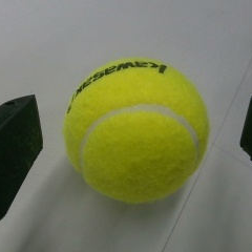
Find the distance between the ball at pixel x=139, y=128 and the camera. Report lengths in mm.
Answer: The ball at pixel x=139, y=128 sits about 78 mm away.
narrower than 120 mm, the ball at pixel x=139, y=128?
Answer: Yes
